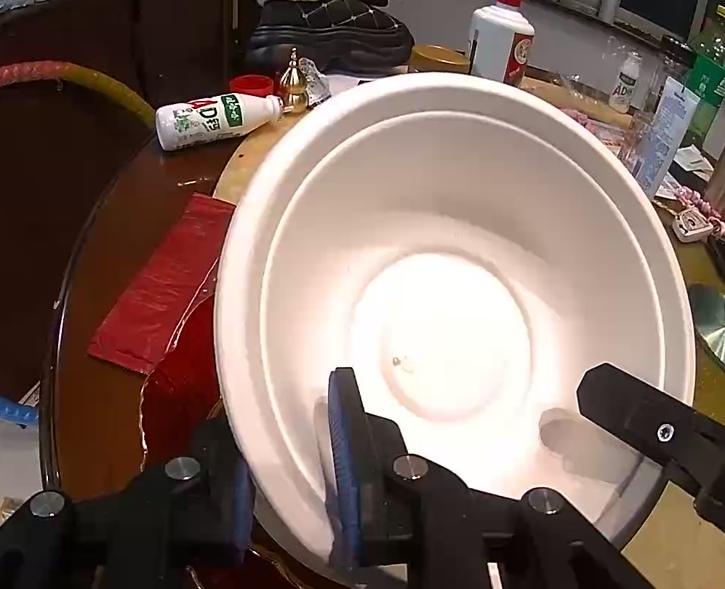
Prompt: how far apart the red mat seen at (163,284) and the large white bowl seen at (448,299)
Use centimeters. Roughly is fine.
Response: Around 22 cm, point to point.

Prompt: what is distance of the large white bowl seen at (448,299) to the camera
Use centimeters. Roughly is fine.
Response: About 16 cm.

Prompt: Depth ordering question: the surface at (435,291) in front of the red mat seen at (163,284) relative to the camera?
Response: yes

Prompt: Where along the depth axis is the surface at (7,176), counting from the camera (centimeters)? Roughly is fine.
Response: I'd estimate 76 cm.

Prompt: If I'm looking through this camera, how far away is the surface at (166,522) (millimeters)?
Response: Estimated at 62 mm.

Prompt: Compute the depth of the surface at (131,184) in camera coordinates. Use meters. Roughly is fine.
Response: Looks like 0.39 m.

